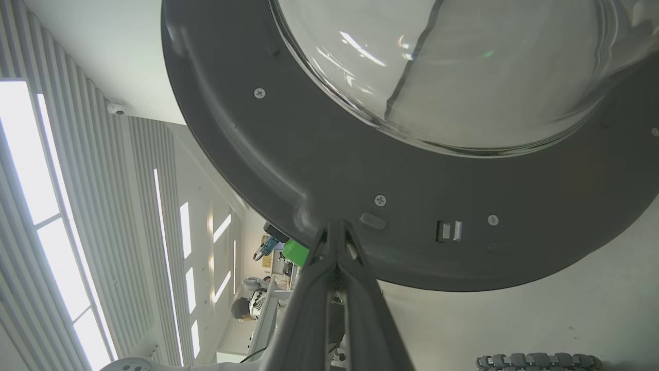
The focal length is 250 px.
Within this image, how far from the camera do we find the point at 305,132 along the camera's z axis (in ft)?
0.511

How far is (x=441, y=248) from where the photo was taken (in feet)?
0.452
